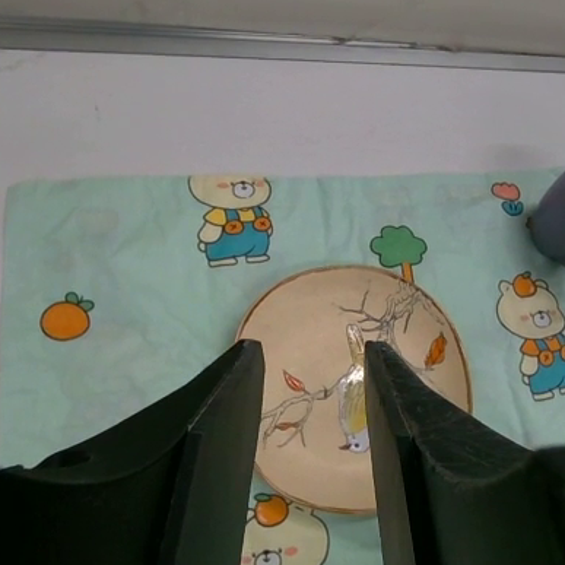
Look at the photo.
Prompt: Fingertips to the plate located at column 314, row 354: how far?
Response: About 31.8 centimeters

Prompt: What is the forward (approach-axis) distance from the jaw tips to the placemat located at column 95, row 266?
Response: About 22.3 centimeters

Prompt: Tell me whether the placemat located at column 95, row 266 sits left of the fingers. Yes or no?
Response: Yes

